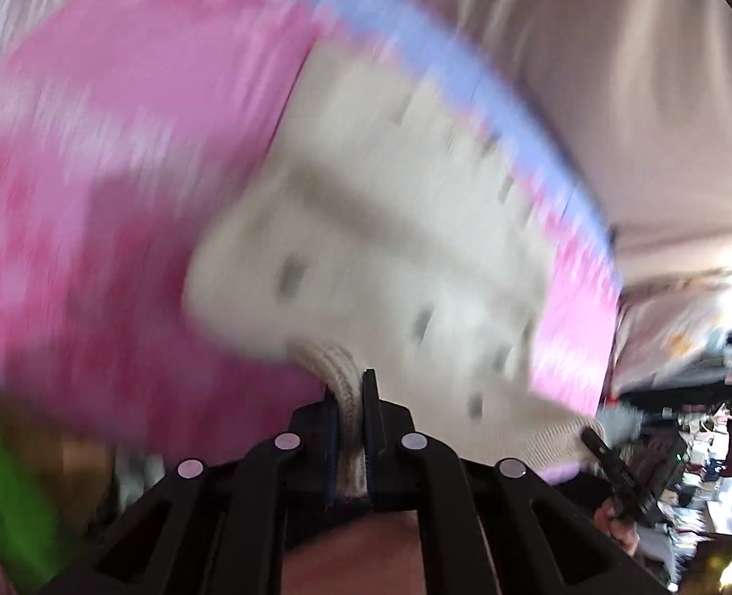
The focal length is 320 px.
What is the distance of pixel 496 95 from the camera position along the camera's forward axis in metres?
0.514

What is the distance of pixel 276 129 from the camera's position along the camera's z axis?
271mm

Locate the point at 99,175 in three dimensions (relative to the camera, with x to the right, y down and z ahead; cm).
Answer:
(-22.8, -10.6, 18.6)

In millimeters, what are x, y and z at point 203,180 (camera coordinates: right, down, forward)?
(-141, -102, 238)

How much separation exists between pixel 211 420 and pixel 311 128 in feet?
0.923

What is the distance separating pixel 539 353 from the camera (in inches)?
19.96

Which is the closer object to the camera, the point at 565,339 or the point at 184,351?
the point at 184,351

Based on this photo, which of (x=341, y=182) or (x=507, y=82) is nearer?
(x=341, y=182)

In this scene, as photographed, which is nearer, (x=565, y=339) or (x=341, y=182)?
(x=341, y=182)

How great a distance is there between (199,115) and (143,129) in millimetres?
56

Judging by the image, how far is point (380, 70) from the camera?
0.329 metres

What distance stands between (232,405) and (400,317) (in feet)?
0.592

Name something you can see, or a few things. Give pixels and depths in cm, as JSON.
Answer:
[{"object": "sweater", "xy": [405, 250], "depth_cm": 32.3}]

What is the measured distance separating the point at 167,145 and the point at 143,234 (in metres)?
0.085

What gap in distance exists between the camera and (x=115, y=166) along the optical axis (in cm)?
19.4

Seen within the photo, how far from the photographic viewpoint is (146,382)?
0.206m

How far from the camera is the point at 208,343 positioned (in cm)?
23.6

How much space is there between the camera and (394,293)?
313mm
